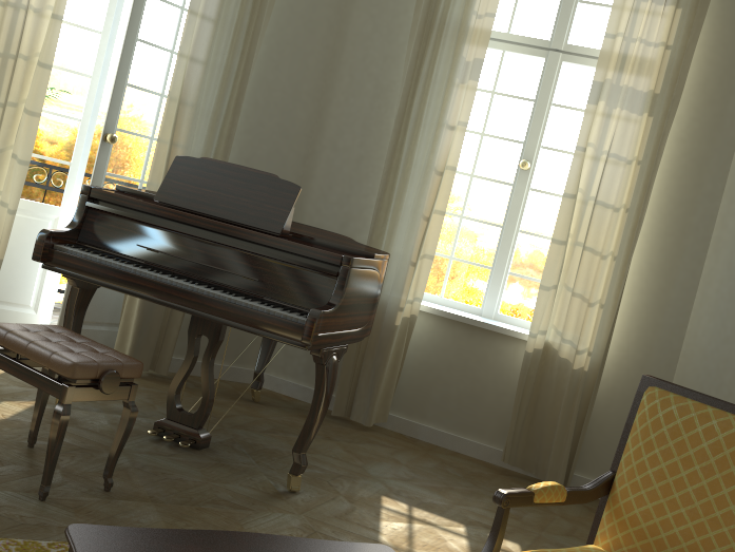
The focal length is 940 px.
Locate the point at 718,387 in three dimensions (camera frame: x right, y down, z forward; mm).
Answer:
(1998, 636, 5304)

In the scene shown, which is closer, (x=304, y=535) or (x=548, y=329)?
(x=304, y=535)

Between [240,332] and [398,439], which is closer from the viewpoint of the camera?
[398,439]

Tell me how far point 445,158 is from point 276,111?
49.0 inches

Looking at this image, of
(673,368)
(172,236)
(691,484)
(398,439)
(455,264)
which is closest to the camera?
(691,484)

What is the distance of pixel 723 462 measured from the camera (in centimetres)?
271

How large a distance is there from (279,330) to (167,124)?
2.26 meters

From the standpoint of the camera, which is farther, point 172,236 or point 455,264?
point 455,264

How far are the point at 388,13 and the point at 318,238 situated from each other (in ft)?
7.44

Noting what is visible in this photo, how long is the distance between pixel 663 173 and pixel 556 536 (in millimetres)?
2297

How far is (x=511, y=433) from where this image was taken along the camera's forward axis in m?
5.73

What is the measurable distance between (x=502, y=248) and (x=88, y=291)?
2.75 m

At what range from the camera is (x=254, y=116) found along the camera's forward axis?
6236 millimetres

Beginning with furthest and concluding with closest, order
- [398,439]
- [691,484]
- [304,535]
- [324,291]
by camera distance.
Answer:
[398,439]
[324,291]
[304,535]
[691,484]

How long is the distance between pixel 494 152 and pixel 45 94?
2878mm

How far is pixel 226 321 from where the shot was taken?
421 cm

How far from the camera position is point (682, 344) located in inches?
221

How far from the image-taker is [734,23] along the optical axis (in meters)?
5.53

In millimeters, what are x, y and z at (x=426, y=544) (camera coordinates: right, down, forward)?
(264, 1195, 4192)

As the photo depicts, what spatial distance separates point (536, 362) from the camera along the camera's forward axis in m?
5.75

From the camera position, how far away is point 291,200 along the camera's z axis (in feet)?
14.7

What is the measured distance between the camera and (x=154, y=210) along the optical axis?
4.58m

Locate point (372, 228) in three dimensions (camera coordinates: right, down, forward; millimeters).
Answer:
(34, -306, 6027)
